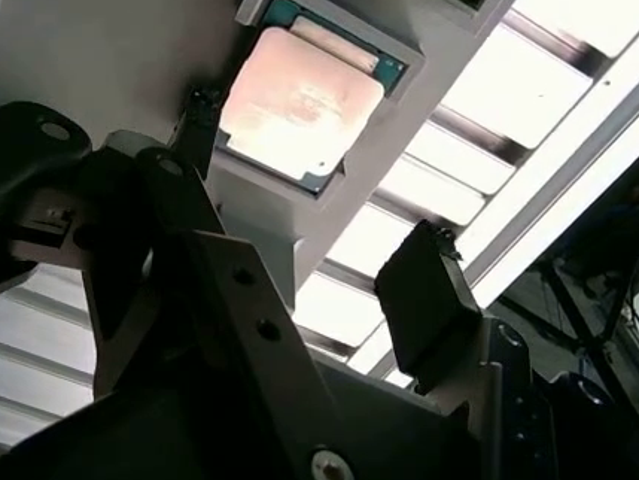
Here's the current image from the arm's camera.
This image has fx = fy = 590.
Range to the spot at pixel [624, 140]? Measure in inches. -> I'd estimate 8.8 in.
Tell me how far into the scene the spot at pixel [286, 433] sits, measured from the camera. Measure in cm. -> Approximately 6.5 cm.
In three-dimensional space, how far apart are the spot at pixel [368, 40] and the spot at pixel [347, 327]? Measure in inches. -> The distance is about 5.5 in.
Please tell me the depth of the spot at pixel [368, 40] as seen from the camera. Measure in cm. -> It's roughly 17.8 cm from the lens.
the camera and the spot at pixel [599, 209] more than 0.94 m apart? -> Yes.
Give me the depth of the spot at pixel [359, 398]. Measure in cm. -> Estimated at 8.6 cm.
